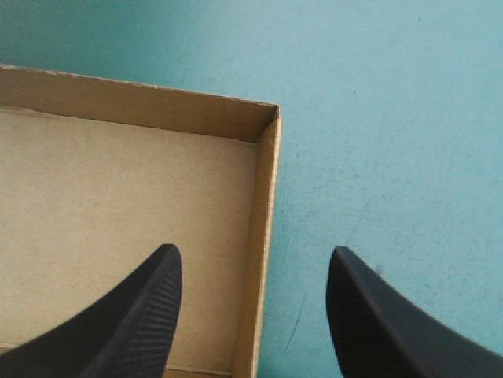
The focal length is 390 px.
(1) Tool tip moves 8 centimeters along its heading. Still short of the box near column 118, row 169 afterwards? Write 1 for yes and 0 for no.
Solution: 1
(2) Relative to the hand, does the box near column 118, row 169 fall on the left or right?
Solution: left
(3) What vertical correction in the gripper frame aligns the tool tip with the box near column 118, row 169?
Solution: down: 3.2 centimeters
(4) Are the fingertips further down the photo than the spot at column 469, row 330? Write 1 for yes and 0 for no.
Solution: 0
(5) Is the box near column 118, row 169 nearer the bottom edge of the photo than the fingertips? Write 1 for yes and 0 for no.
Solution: 0
